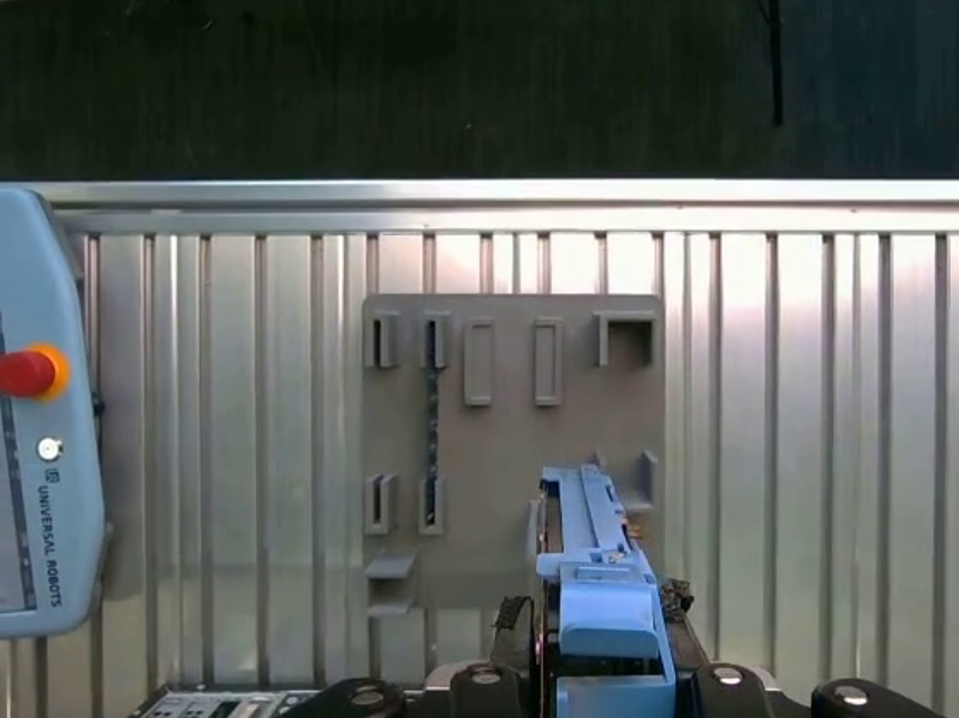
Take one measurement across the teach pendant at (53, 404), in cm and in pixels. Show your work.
Real size ~ 27.3 cm
Opposite edges: (53, 217), (53, 634)
Size in the image = 634 - 217 = 417 px
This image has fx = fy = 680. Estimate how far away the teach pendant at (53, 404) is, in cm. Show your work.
Distance from the camera = focal length * real size / size in the image = 680 * 27.3 / 417 = 44.5 cm
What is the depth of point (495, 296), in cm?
46.3
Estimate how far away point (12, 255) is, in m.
0.430
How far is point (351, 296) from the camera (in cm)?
47.1
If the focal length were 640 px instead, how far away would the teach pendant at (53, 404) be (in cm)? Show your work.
Distance from the camera = focal length * real size / size in the image = 640 * 27.3 / 417 = 41.9 cm
